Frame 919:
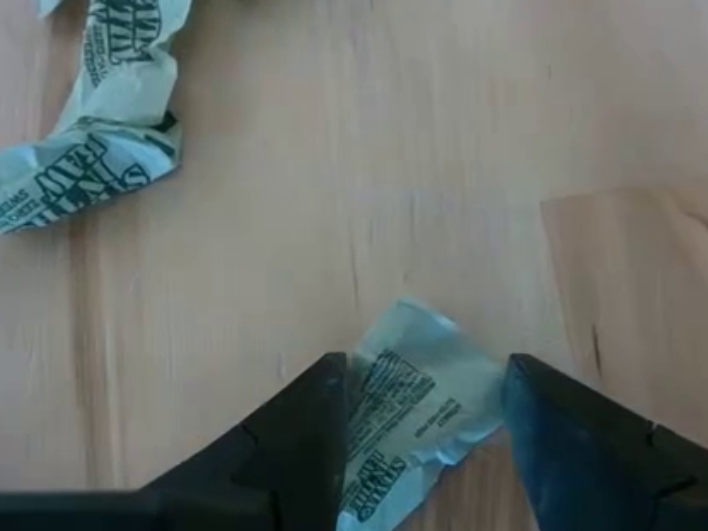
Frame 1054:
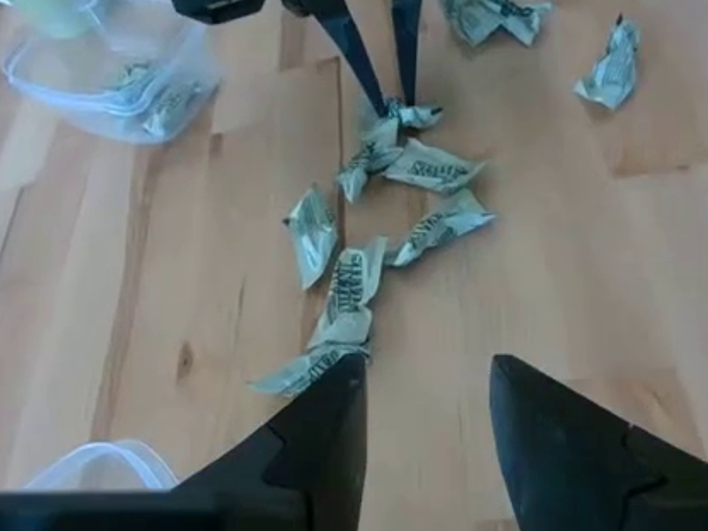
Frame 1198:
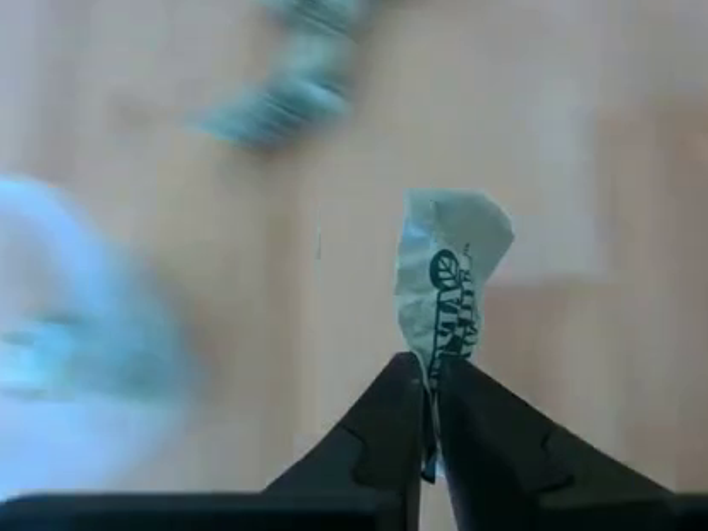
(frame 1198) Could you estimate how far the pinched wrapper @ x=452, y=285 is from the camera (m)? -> 0.107
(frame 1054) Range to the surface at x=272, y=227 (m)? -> 0.301
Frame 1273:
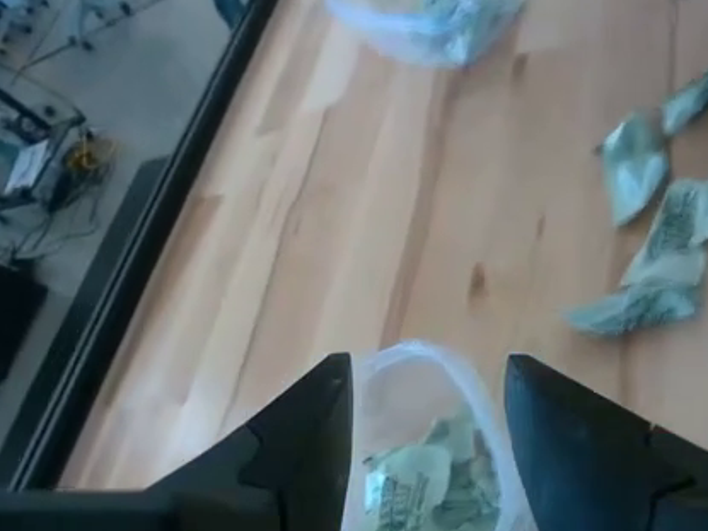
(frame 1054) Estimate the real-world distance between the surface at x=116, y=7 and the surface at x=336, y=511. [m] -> 0.460
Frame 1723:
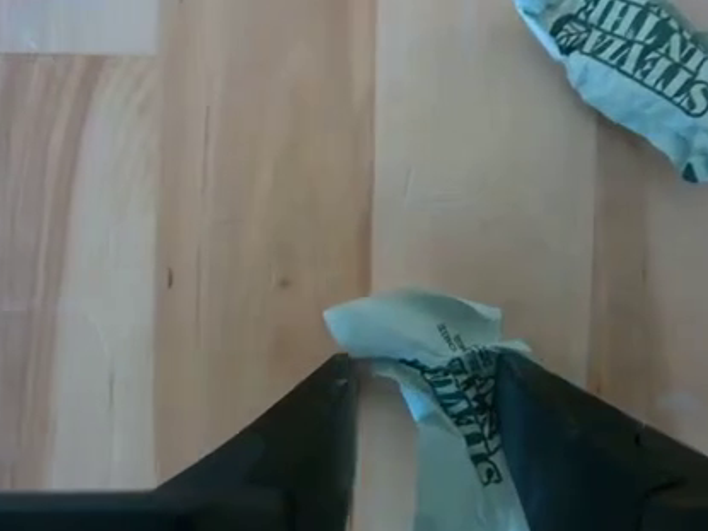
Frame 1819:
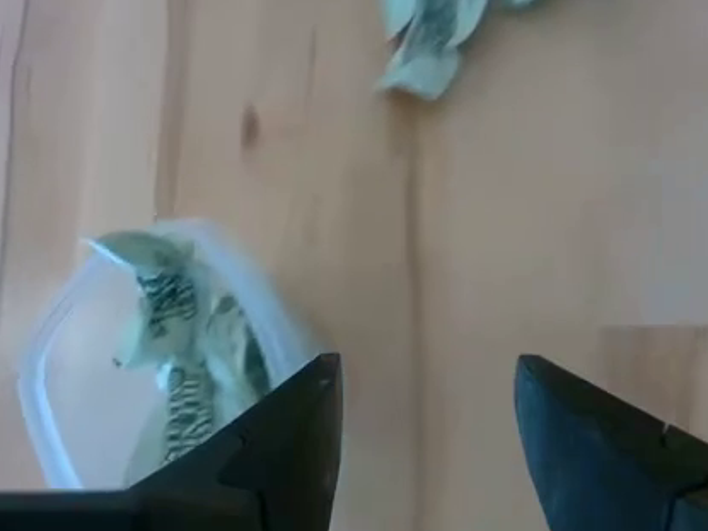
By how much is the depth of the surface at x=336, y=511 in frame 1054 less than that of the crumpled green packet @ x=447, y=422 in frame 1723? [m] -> 0.033
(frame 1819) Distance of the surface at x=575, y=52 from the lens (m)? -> 0.186
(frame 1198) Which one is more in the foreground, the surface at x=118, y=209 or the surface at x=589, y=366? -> surface at x=589, y=366
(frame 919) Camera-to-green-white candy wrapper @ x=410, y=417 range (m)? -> 0.107
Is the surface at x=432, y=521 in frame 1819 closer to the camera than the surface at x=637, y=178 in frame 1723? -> no
